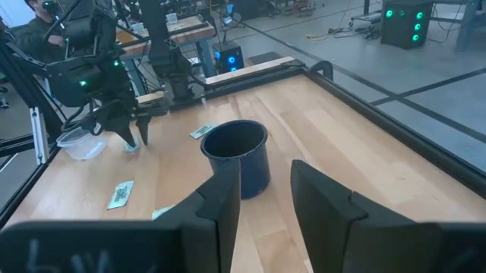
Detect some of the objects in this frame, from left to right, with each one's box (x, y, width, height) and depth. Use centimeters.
- wooden workbench: [8, 76, 478, 197]; 53.3 cm
- clear plastic container: [57, 127, 50, 33]; 54.9 cm
- wooden workbench: [124, 16, 92, 39]; 193.7 cm
- dark blue bucket: [200, 120, 70, 79]; 41.7 cm
- black computer tower: [213, 41, 32, 33]; 283.4 cm
- black computer tower: [381, 0, 52, 49]; 304.6 cm

